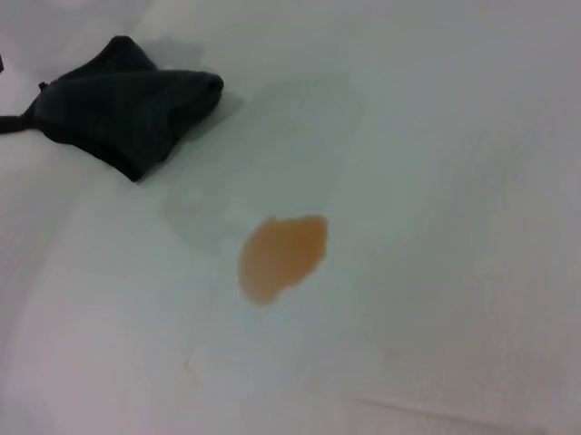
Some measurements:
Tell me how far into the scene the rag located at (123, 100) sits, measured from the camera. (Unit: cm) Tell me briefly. The camera is 33.5 centimeters from the rag located at (123, 100).
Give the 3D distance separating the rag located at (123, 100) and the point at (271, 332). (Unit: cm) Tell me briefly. The distance is about 17.0 centimeters.
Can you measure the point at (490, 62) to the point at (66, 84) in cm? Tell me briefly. The distance is about 26.2 centimeters.
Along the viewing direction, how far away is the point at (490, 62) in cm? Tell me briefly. Depth: 32.8 centimeters.
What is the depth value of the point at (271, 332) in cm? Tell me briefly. It's 27.5 centimeters away.
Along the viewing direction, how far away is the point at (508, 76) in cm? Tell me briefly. About 32.0 centimeters from the camera.
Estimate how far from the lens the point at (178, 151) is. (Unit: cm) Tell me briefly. I'd say 34.3 centimeters.
